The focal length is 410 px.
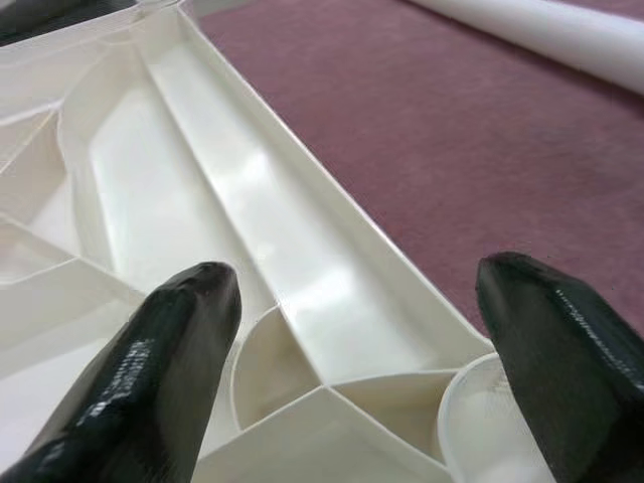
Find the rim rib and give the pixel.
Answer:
[293, 328]

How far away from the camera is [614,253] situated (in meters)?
0.18

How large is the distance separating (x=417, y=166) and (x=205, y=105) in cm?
16.7

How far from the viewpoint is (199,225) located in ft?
0.73

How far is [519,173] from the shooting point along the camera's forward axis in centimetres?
23.0

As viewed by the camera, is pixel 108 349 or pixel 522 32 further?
pixel 522 32

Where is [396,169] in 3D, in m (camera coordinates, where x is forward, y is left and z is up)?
(0.250, -0.043, 0.043)

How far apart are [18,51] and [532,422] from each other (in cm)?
38.4

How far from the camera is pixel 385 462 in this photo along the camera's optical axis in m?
0.12

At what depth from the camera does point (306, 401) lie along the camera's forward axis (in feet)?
0.40

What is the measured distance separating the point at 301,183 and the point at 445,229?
0.266ft

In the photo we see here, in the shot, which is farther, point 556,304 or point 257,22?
point 257,22

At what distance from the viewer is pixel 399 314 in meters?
0.16

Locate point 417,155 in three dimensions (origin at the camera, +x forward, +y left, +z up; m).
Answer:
(0.256, -0.057, 0.053)

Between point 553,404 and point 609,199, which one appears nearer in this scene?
point 553,404

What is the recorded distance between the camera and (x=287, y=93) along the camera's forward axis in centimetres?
33.8

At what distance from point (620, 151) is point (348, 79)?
200mm

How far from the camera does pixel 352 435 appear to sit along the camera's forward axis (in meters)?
0.12
